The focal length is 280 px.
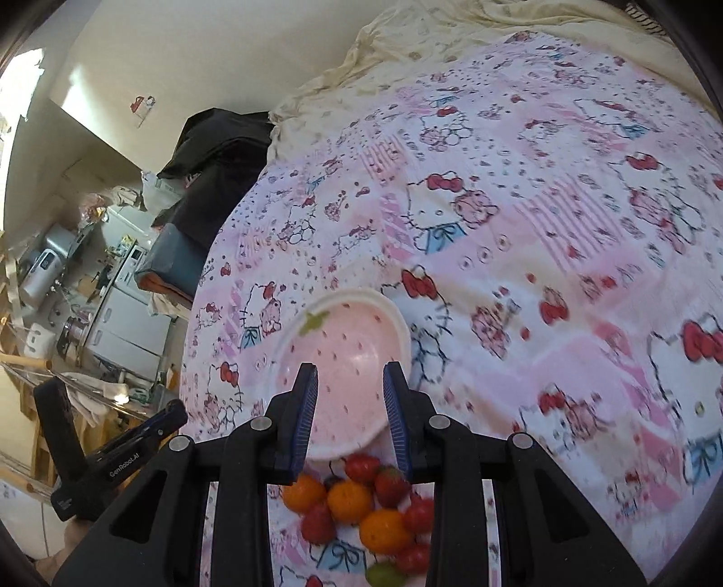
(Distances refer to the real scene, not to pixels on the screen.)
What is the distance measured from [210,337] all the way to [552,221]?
542 millimetres

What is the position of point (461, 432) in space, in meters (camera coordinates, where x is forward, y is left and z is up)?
(0.071, -0.032, -0.039)

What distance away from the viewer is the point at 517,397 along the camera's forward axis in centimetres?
17.3

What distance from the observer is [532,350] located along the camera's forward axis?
0.19 m

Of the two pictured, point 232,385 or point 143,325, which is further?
point 143,325

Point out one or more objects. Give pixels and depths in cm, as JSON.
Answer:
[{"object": "bowl", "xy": [348, 357], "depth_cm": 31.5}, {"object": "bedsheet", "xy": [520, 235], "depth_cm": 22.6}]

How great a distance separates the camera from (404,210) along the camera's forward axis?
0.35m

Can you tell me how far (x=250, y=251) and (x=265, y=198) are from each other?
0.19 meters

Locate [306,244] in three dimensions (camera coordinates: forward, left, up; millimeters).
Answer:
(465, 74, 95)

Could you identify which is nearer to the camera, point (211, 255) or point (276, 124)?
point (211, 255)

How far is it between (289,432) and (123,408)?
1636mm

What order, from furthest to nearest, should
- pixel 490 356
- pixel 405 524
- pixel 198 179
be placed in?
pixel 198 179
pixel 490 356
pixel 405 524

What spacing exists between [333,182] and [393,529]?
542 millimetres

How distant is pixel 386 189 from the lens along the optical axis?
0.40 m

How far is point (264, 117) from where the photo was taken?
4.028 feet

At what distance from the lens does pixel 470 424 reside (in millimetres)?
190

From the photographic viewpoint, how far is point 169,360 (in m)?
2.10

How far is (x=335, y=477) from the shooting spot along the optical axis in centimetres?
24.1
